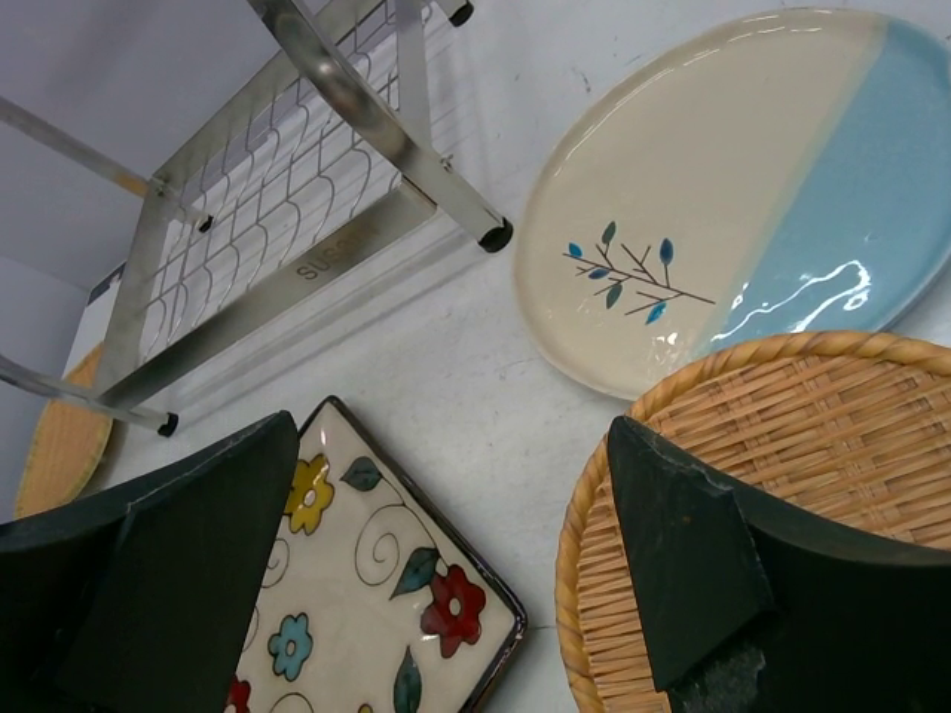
How far do the arm's fingertips sit from the woven plate at (829, 419)?
A. 0.07 m
B. 0.14 m
B.
